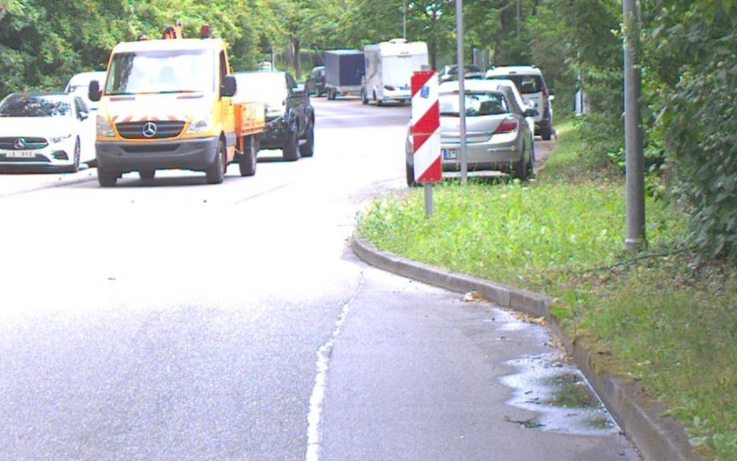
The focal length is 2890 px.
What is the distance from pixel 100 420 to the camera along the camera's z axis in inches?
514

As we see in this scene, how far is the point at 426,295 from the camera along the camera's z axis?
67.0ft

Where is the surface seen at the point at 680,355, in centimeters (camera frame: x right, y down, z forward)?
(153, 61, 1431)

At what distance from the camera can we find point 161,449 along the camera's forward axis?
39.9ft

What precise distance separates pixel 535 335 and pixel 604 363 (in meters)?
2.46

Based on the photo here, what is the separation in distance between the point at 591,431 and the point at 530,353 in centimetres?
370

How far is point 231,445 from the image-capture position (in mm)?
12177

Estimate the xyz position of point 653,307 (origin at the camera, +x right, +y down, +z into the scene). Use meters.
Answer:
(1.62, 0.43, 16.62)

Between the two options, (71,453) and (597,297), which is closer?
(71,453)

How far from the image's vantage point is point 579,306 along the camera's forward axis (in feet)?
58.9

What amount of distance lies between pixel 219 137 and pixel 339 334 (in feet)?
88.9

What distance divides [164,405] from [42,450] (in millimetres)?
1623

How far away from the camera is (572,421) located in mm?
13189

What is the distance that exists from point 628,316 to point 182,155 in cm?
2828

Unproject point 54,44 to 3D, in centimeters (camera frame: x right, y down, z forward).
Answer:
(-700, -411, 6403)

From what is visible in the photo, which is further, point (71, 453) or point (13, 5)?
point (13, 5)

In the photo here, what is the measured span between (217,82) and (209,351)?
99.9 ft

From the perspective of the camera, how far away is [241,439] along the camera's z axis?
12485 mm

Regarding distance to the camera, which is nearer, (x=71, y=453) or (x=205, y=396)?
(x=71, y=453)

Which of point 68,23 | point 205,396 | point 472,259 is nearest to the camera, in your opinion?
point 205,396

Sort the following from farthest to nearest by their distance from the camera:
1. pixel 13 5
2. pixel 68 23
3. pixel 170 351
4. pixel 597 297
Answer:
pixel 68 23
pixel 13 5
pixel 597 297
pixel 170 351

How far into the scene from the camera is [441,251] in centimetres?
2314

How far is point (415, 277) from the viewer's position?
75.0 ft
